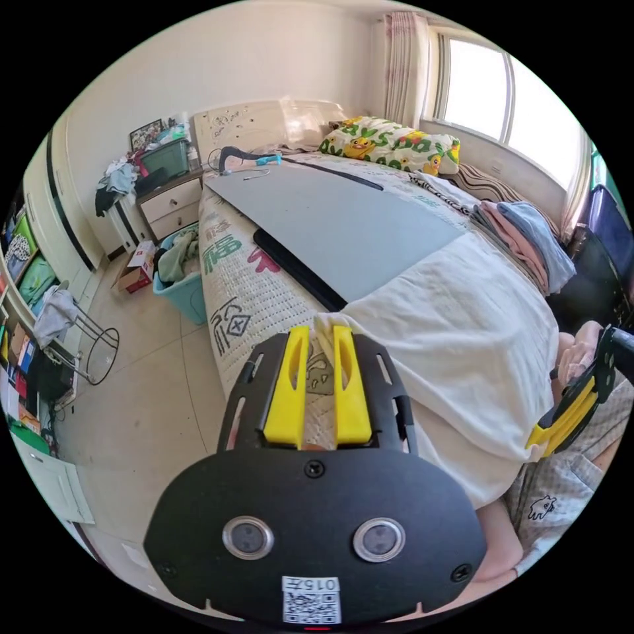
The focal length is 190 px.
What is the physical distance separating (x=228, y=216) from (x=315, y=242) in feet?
1.14

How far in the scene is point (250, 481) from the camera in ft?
0.13

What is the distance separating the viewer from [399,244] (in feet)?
1.09

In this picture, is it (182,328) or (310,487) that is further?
(182,328)

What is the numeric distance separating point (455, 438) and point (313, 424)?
0.15 meters

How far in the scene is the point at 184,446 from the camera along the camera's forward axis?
1.784 feet

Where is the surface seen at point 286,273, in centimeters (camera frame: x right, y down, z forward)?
(-5.5, -8.3, 29.6)

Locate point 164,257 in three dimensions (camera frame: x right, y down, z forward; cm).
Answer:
(-72.4, -30.7, 64.8)

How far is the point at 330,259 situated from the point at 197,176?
69.18 inches

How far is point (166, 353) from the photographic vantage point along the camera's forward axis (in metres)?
0.78

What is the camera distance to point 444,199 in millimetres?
626

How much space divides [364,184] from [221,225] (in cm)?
58.5

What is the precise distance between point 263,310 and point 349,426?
0.22 m

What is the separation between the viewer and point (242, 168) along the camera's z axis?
39.96 inches

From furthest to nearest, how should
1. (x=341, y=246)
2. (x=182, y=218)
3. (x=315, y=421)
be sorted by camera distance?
(x=182, y=218), (x=341, y=246), (x=315, y=421)

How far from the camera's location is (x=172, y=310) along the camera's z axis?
92.7 cm

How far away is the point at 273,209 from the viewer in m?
0.44

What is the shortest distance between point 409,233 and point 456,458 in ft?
1.39

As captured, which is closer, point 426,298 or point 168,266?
point 426,298

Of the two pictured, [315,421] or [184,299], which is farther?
[184,299]

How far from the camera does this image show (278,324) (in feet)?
0.77

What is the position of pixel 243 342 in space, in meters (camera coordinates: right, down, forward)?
(-0.099, 0.025, 0.228)

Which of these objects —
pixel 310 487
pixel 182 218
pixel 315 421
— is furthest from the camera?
pixel 182 218
